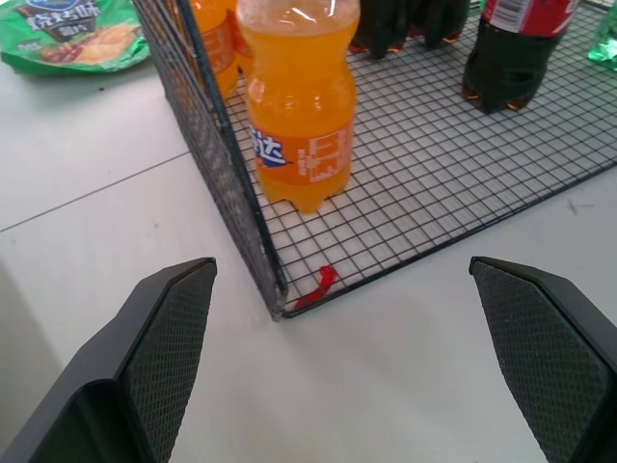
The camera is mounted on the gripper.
Where along the depth axis is the orange drink bottle at pixel x=299, y=106, counting from the camera?
Approx. 18.9cm.

Which is farther out, the surface at x=514, y=137 or the surface at x=73, y=301?
The surface at x=514, y=137.

The surface at x=147, y=436 and the surface at x=308, y=278: which of them is farther from the lens?
The surface at x=308, y=278.

Farther one, the surface at x=314, y=320 or the surface at x=562, y=23?
The surface at x=562, y=23.

The surface at x=134, y=181 is less than 37cm from camera, true?
Yes.

For the log: distance between the surface at x=314, y=320 and the orange drink bottle at pixel x=299, y=106?
Approx. 11.1cm.

